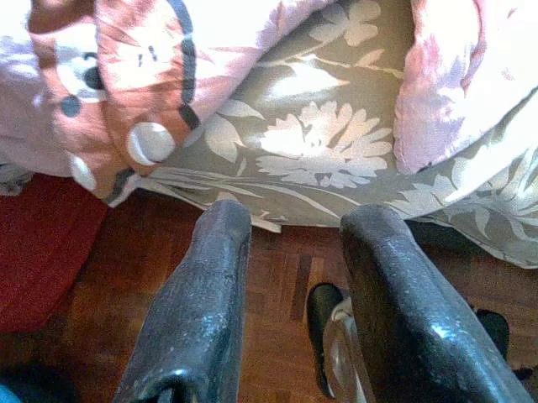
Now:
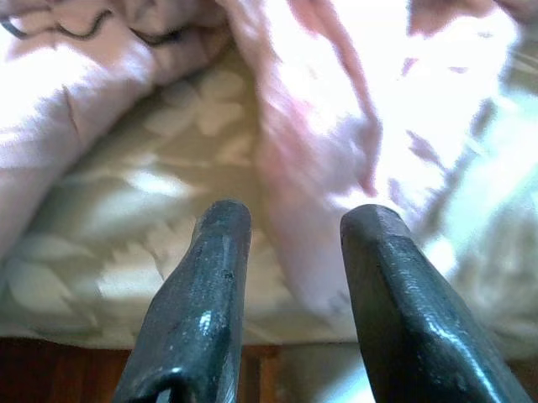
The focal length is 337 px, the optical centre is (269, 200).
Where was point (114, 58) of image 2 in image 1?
out of view
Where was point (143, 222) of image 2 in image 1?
[299, 100]
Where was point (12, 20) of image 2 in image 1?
out of view
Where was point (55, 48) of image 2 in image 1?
out of view
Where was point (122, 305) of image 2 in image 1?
[270, 158]
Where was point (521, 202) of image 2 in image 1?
out of view
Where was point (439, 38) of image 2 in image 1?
out of view
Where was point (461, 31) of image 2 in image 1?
out of view
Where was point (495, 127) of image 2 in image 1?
out of view
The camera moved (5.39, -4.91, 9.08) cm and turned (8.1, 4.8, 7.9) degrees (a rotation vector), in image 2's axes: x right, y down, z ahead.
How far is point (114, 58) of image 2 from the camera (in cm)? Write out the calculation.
Same point in image 1: out of view, so can't triangulate
Depth by eye ≈ 13.9 cm
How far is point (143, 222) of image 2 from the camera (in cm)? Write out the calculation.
Same point in image 1: (299, 100)
Lens distortion: small
With the camera's turn undone = (299, 100) rotated by (-8.1, -4.8, -7.9) degrees = (260, 149)
Parallax in x = 260 − 143 = 117 px
Pixels from centre = 260 − 269 = -9 px
Depth = (focal length × move right − pixels from centre × move ahead) ÷ parallax = (337 × 5.39 − (-9) × 9.08) ÷ 117 = (1816.43 − (-81.72)) ÷ 117 = 1898.15 ÷ 117 = 16.2 cm
